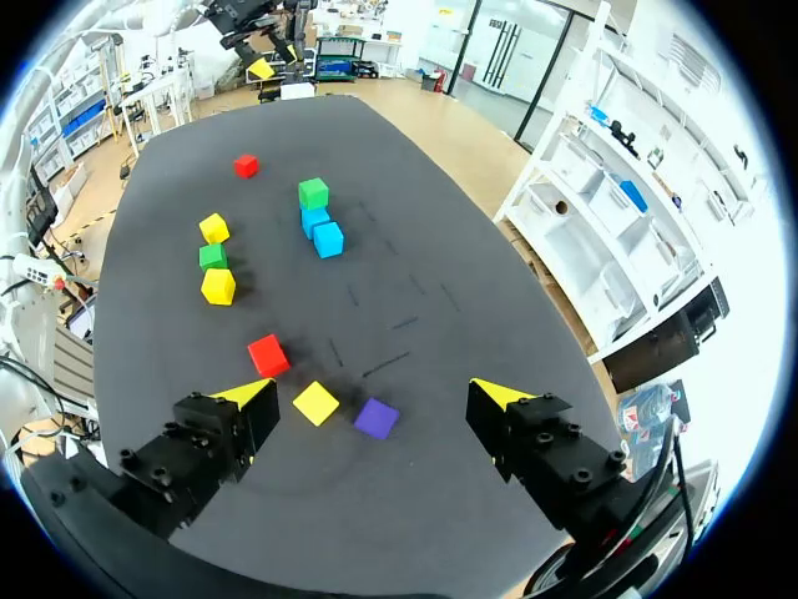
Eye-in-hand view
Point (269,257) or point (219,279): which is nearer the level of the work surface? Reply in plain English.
It's point (269,257).
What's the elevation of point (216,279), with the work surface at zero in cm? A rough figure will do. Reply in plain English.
Its height is 3 cm.
